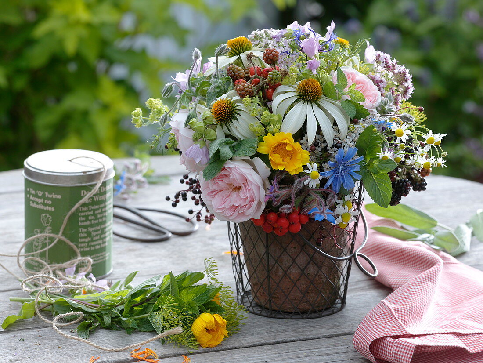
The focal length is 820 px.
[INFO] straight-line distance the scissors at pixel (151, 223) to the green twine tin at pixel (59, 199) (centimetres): 25
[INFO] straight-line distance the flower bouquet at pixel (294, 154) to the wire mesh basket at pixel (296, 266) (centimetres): 14
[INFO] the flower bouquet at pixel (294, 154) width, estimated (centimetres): 28
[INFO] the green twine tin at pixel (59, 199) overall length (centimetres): 14
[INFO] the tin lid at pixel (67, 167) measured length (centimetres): 10
